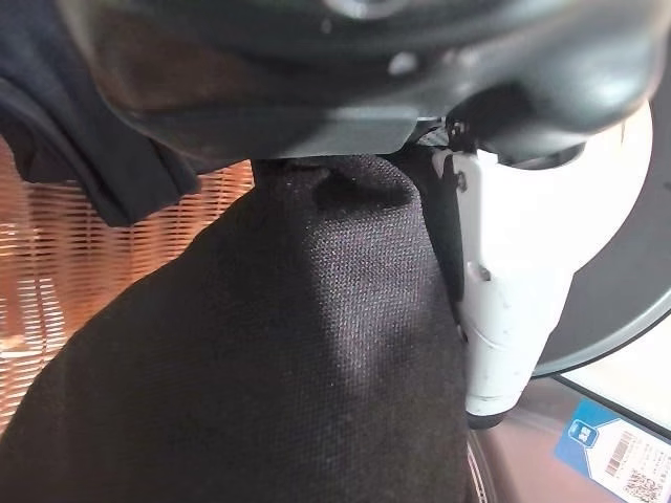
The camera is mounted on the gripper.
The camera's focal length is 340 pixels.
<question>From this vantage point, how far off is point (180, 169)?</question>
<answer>About 22.0 centimeters.</answer>
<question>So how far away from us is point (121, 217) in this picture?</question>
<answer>About 22.2 centimeters.</answer>
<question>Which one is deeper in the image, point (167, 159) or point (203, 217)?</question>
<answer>Point (203, 217).</answer>
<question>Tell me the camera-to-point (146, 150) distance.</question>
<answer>About 20.1 centimeters.</answer>
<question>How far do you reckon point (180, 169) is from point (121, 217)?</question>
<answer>About 5.1 centimeters.</answer>
